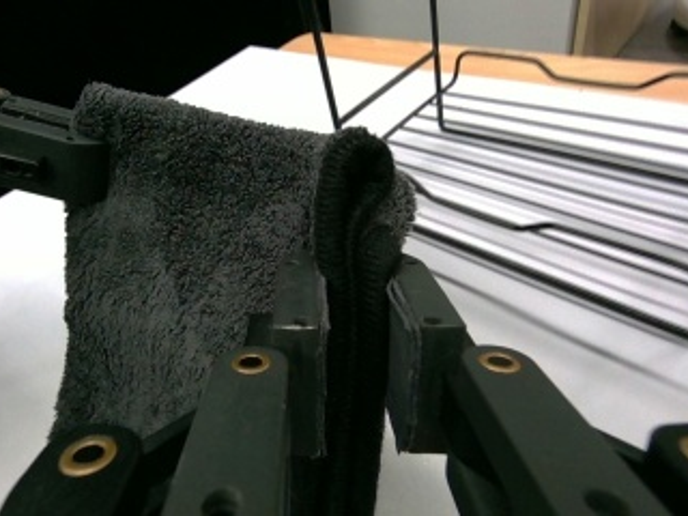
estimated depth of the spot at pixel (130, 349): 14.1 cm
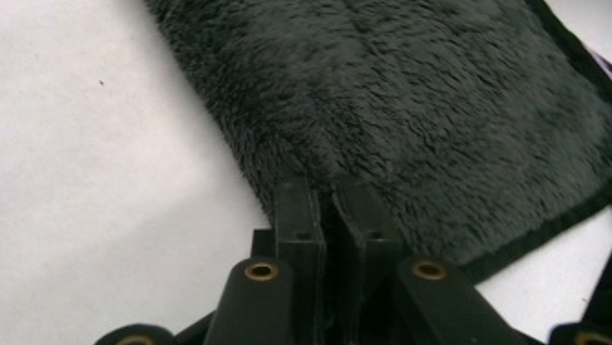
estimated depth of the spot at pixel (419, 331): 6.2 cm
